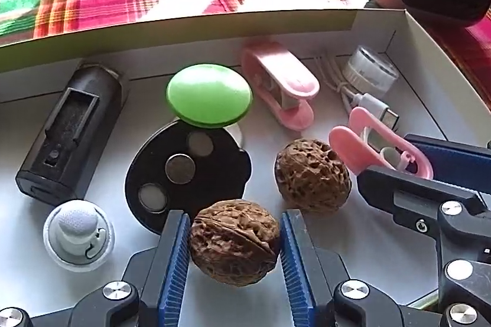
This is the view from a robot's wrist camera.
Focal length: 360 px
Prompt: Taking the green-topped knob at (209, 96) as the starting point, is the black disc at (187, 173) up or down in the frame?
A: up B: down
Response: B

Prompt: If the pink stapler at (282, 87) stays put, does the white earbud case at (78, 235) need a nudge closer to the camera or farther from the camera to meet it?
A: farther B: closer
Response: A

Prompt: Which direction, right or left, gets the black case at (72, 134) over to the green-topped knob at (209, 96)?
A: right B: left
Response: A

Prompt: Pretend the robot grabs the pink stapler at (282, 87) and brings it to the black disc at (187, 173). Does the gripper carry it left or right in the frame?
A: right B: left
Response: B

Prompt: Looking at the picture, would you say the white earbud case at (78, 235) is left or right of the pink stapler at (282, 87)?
A: right B: left
Response: B

Prompt: The black case at (72, 134) is where the brown walnut at (234, 242) has to end up. Which way does it move, left or right?
A: left B: right
Response: A

Prompt: Would the green-topped knob at (209, 96) turn out narrow enough for fingers spreading to 6 cm?
A: No B: Yes
Response: B

Prompt: Given the green-topped knob at (209, 96), is the brown walnut at (234, 242) down or up from it in the picture?
A: down B: up
Response: A

